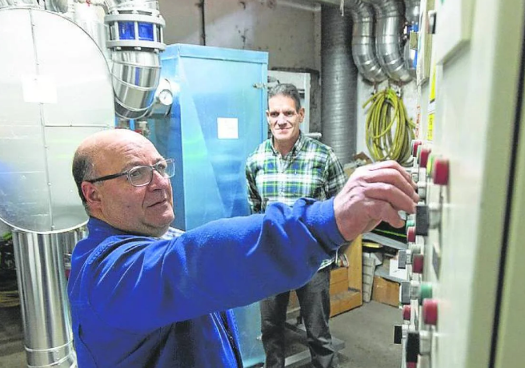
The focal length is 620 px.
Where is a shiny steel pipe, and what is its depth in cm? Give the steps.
Position in the image: (134, 82)
Opposite edges: (131, 118), (137, 51)
Size in pixels = √((137 - 131)² + (118 - 51)²) = 67 px
Actual size ≈ 34.4 cm
Depth = focal length × actual size / size in pixels = 620 × 34.4 / 67 = 318.3 cm
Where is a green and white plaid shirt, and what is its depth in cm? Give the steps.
Position in the image: (292, 175)
Opposite edges: (246, 178), (344, 171)
Size in pixels = √((344 - 246)² + (178 - 171)²) = 98 px
Actual size ≈ 54.1 cm
Depth = focal length × actual size / size in pixels = 620 × 54.1 / 98 = 342.3 cm
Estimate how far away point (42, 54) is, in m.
2.881
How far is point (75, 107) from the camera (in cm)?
300.8
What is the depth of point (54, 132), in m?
2.955
